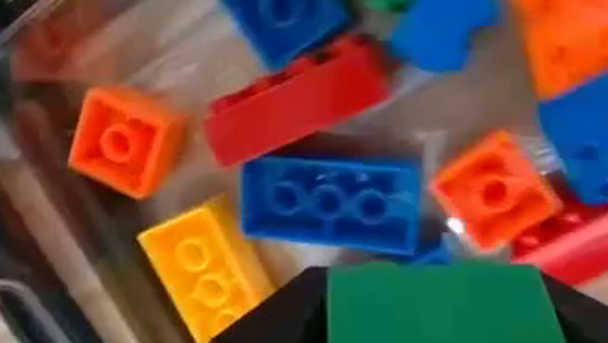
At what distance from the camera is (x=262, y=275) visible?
24.6 cm

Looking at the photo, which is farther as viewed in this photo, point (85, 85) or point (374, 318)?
point (85, 85)

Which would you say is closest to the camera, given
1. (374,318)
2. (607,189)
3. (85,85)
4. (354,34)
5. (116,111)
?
(374,318)

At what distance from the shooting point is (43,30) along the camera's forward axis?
23.8 centimetres

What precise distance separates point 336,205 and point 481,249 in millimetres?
55

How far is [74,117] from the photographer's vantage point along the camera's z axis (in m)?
0.254

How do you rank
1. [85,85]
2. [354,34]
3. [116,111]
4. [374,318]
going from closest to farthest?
[374,318], [354,34], [116,111], [85,85]

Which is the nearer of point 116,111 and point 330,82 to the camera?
point 330,82

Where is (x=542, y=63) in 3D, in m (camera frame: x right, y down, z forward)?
(0.077, -0.035, 0.185)

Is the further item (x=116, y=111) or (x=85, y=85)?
(x=85, y=85)

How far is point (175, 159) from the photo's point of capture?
25.3 centimetres

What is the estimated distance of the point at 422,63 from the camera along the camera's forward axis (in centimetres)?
18.7

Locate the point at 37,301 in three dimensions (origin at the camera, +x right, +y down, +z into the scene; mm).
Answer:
(-117, 58, 275)

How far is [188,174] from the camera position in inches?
10.17

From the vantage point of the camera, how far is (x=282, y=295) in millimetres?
93

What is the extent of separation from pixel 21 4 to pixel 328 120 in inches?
5.15

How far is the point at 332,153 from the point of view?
9.31 inches

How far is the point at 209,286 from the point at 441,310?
171 mm

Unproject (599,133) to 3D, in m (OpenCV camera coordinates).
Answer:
(0.091, -0.012, 0.174)

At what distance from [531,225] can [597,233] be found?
21 mm

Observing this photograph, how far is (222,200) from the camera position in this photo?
246mm

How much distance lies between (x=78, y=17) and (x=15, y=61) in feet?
0.094

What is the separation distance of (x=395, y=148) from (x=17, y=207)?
0.166 m
